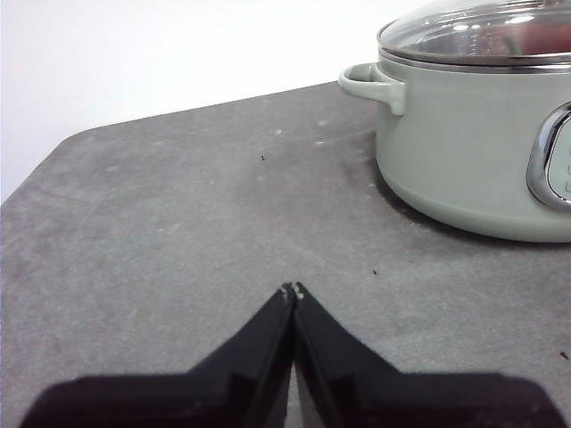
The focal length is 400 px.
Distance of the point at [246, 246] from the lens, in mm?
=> 373mm
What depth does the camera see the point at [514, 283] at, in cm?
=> 28.2cm
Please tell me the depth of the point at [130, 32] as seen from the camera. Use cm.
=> 68.5cm
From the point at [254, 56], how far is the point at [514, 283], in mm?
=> 608mm
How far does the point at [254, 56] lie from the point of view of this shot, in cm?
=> 73.8cm
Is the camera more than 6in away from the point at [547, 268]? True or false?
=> true
